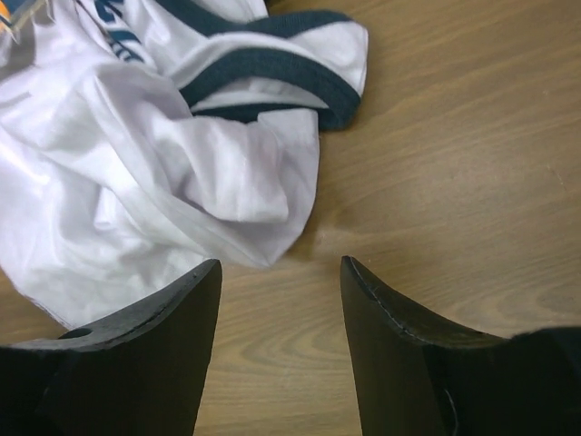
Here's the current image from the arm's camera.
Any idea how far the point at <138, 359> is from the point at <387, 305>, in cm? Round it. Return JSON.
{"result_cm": 6}

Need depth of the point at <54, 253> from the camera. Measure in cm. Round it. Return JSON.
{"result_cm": 22}

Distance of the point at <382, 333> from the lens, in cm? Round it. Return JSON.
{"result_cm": 8}

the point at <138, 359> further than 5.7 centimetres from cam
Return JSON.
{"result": true}

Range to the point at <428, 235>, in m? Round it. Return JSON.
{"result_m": 0.21}

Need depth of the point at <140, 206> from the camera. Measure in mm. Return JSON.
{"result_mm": 169}

